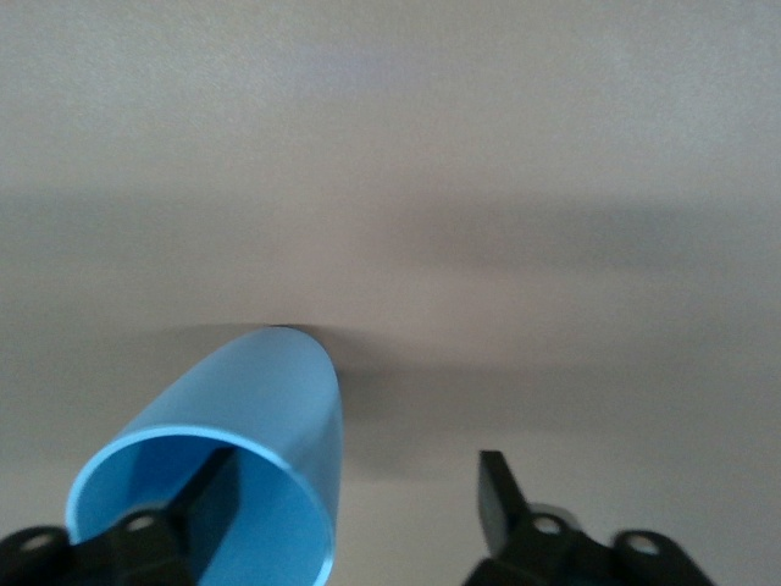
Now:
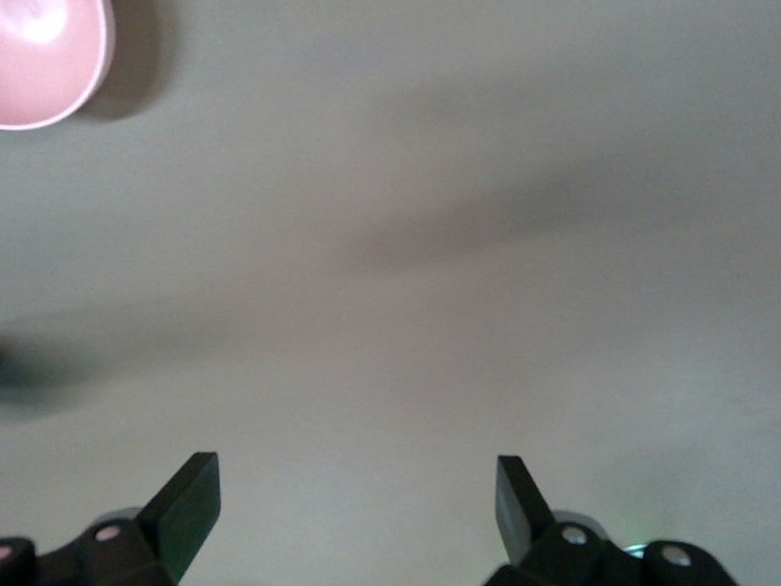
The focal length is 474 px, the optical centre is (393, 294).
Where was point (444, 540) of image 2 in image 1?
out of view
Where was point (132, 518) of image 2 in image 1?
on the gripper
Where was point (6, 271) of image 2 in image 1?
out of view
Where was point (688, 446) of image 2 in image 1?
out of view
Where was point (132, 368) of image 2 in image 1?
out of view
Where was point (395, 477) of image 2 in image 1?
out of view
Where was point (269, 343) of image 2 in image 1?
out of view
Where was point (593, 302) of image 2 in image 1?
[349, 485]
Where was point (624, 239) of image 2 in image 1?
[408, 396]
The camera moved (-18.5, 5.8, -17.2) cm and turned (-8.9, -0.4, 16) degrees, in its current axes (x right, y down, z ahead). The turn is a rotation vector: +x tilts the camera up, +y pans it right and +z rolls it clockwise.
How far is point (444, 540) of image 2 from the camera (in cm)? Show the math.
Same point in image 1: out of view, so can't triangulate
Depth ≈ 57.1 cm
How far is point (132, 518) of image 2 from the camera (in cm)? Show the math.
Same point in image 1: it moves with the camera, so can't triangulate
Depth ≈ 11.2 cm
